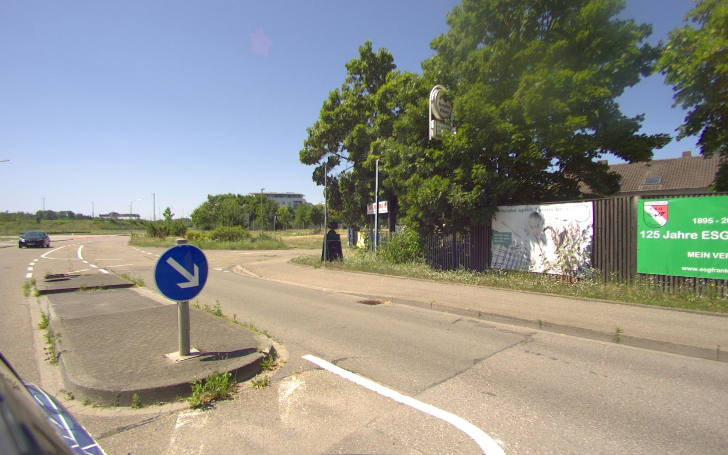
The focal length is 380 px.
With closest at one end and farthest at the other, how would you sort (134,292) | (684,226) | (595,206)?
(684,226) < (595,206) < (134,292)

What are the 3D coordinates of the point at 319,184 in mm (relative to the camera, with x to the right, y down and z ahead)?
(-2113, -2250, 20697)

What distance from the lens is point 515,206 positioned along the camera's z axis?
10.4 metres

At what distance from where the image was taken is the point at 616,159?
977 centimetres

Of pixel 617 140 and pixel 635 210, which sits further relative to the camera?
pixel 617 140

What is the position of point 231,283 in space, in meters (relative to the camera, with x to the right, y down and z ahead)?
(-3.88, 1.71, 11.56)

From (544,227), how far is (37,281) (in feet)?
49.4

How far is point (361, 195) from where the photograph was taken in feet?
58.4

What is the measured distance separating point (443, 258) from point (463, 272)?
1.97 meters

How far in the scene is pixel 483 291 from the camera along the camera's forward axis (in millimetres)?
8610

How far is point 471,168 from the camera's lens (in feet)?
32.9

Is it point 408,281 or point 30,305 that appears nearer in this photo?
point 30,305

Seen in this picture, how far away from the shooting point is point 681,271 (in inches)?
287

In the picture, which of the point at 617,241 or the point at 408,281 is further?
the point at 408,281

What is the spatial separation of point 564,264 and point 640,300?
6.90 feet

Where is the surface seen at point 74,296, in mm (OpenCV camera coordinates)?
(-6809, 1630, 9062)

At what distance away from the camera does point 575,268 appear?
28.8 feet

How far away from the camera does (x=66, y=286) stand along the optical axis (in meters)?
9.91

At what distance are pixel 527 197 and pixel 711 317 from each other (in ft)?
20.1

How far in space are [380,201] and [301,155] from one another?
18.2 ft

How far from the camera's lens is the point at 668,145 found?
10.8m

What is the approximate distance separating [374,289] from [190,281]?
612cm

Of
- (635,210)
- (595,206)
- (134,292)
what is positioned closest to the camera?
(635,210)
